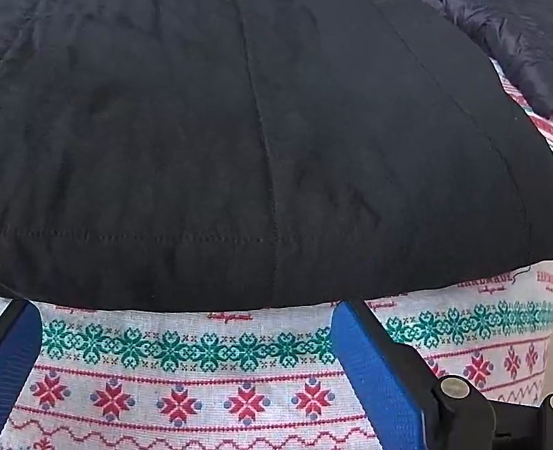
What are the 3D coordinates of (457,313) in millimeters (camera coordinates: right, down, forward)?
(97, 47, 204)

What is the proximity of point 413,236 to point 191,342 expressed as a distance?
104 mm

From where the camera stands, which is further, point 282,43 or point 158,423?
point 282,43

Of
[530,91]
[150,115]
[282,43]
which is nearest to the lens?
[150,115]

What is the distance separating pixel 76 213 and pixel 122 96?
71mm

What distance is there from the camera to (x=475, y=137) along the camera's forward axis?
7.81 inches

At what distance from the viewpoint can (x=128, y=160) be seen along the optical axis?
0.531 feet

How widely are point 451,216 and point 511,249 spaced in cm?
4.0

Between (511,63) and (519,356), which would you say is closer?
(519,356)

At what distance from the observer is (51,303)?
165 mm

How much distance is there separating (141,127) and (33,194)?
0.057m

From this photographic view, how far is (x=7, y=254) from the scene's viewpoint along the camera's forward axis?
13.4 cm

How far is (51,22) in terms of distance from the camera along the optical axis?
0.693 ft

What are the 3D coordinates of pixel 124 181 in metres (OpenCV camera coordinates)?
(-0.059, -0.017, 0.156)

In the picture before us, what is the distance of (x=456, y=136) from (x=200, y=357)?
16.3 centimetres

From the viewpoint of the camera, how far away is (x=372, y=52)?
25.5 centimetres

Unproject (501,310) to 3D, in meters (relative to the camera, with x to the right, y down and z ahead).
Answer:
(0.129, 0.049, 0.209)

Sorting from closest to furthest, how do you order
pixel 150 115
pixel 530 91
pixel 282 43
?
pixel 150 115 → pixel 282 43 → pixel 530 91

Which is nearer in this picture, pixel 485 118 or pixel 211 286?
pixel 211 286

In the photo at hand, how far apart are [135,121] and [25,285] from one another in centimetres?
8.7

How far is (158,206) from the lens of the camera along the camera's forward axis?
0.154 meters

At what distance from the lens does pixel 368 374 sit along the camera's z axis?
0.327 ft

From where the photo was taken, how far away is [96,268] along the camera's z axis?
0.146 m
